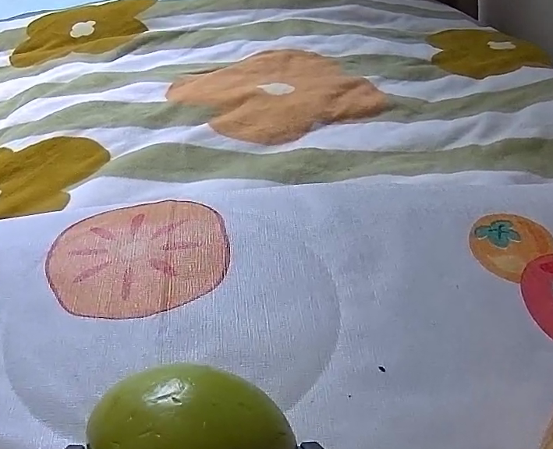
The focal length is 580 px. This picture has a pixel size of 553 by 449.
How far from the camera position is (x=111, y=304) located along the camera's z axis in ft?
0.724

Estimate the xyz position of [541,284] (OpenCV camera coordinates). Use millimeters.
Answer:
(115, 22, 232)

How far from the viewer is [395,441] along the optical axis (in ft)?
0.569

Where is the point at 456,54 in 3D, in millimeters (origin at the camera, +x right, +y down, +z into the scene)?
(298, -285, 898)

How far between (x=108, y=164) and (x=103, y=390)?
0.476 m

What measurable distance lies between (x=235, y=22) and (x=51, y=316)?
855mm

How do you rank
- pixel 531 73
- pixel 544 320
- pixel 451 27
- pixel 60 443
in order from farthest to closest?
pixel 451 27, pixel 531 73, pixel 544 320, pixel 60 443

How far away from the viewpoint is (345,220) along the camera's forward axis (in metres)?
0.264

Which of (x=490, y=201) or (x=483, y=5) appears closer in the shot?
(x=490, y=201)

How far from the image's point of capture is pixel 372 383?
0.192 m

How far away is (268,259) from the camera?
24.3 cm

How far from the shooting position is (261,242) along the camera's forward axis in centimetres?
25.2

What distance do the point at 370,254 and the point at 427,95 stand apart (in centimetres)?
60.2

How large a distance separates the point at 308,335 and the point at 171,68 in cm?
72.5

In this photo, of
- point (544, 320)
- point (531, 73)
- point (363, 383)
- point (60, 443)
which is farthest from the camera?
point (531, 73)

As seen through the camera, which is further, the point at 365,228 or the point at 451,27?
the point at 451,27

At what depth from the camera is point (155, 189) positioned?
0.585m

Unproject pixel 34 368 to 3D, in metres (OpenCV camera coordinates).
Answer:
(-0.088, 0.051, 0.195)

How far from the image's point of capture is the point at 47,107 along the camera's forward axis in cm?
76.8

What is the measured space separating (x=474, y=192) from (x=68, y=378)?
8.30 inches

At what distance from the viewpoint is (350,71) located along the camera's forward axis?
83.7cm

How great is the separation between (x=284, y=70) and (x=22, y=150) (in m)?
0.383

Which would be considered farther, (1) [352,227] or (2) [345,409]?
(1) [352,227]
